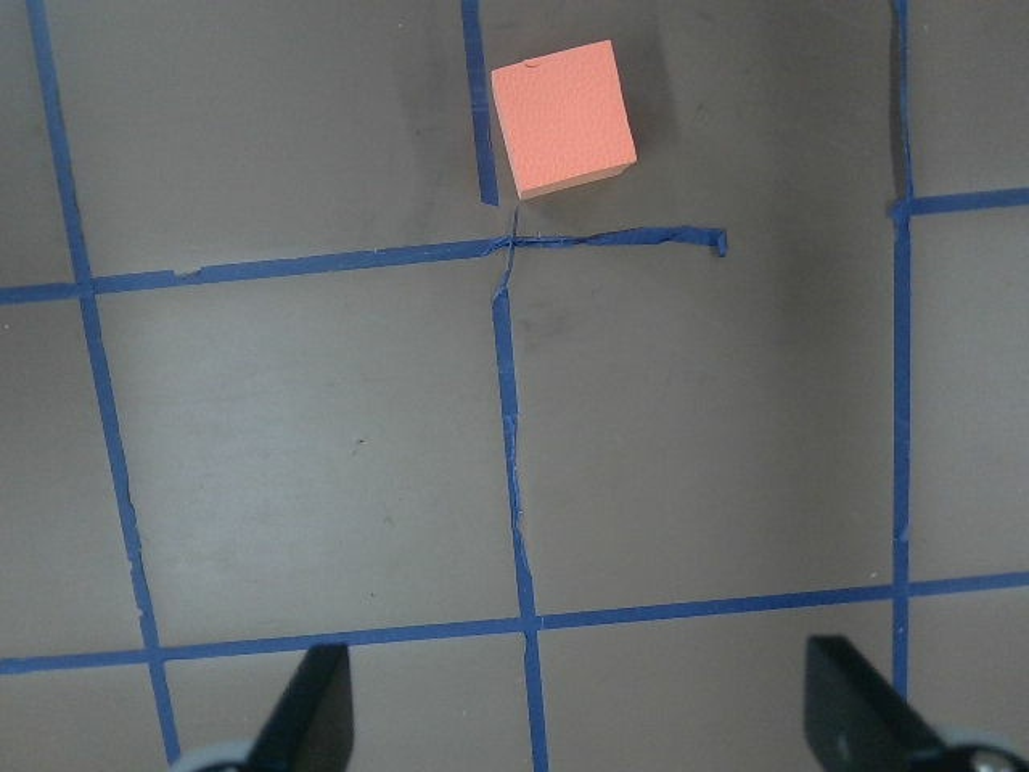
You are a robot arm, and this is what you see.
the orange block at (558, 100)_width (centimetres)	5.9
